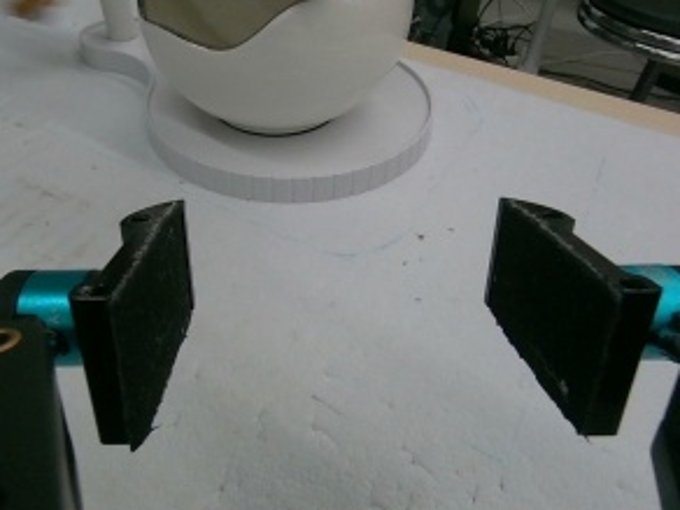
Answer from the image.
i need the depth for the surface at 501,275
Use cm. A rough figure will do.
From the lens, the surface at 501,275 is about 12 cm away.
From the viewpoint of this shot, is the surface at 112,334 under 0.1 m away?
yep
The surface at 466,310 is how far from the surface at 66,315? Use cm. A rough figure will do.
The distance of the surface at 66,315 from the surface at 466,310 is about 16 cm.
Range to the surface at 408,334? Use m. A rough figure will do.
From the viewpoint of this photo, the surface at 408,334 is 0.20 m away.
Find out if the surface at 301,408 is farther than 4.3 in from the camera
yep
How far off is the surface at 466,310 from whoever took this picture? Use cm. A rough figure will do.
The surface at 466,310 is at a depth of 21 cm.
